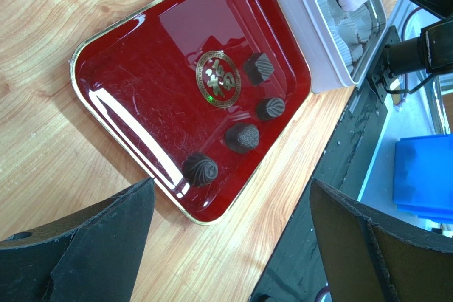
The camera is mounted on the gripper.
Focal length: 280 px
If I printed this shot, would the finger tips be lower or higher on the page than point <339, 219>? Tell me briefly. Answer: The finger tips are higher in the shot.
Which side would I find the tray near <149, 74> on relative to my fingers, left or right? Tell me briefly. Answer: From what I can see, left.
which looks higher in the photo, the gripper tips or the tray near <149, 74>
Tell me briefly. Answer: The tray near <149, 74> is higher in the photo.
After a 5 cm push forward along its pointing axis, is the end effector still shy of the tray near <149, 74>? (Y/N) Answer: Y
